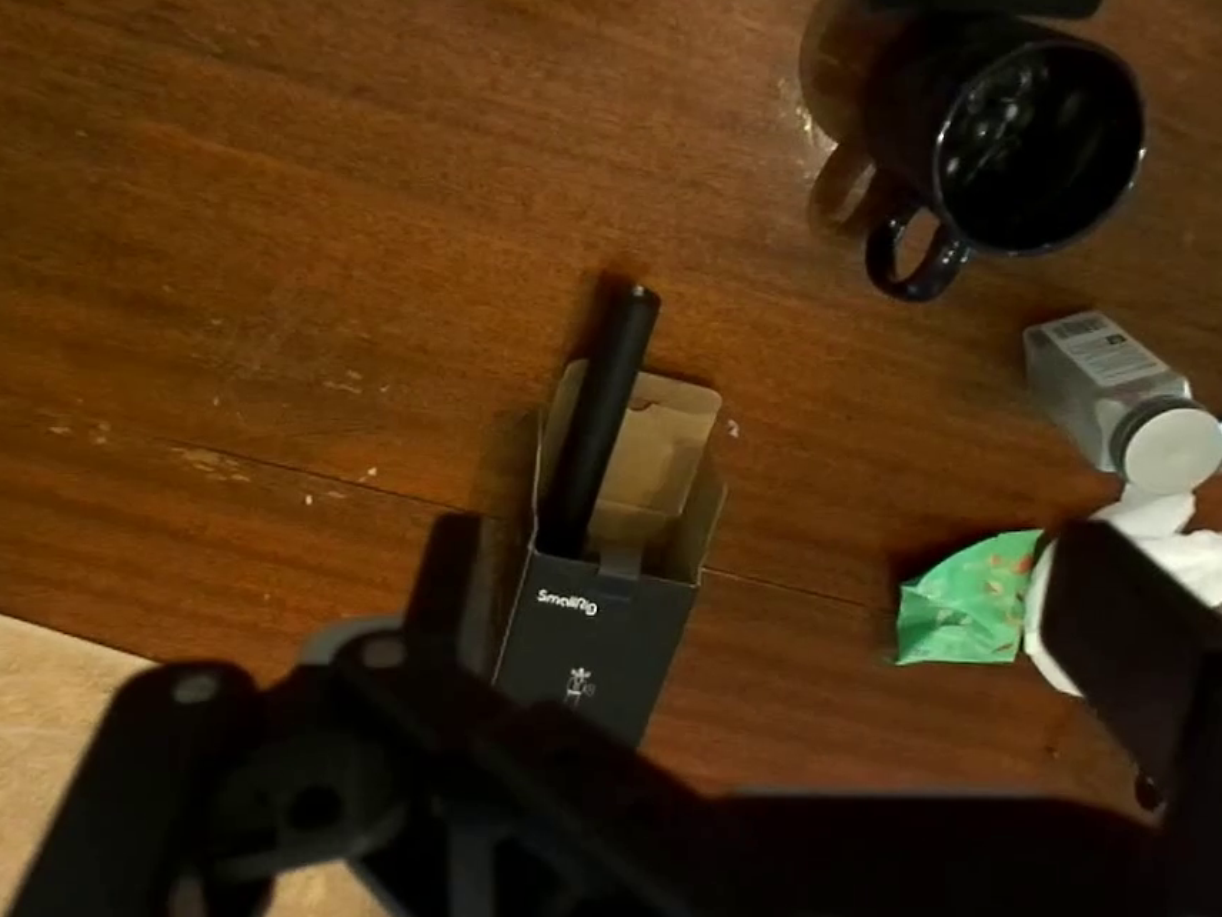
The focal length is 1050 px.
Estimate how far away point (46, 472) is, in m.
0.561
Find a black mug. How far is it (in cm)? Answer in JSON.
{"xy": [1004, 107], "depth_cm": 45.9}
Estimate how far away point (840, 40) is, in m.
0.465
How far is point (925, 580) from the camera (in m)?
0.575
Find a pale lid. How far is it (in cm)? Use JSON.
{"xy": [1175, 443], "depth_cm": 44.6}
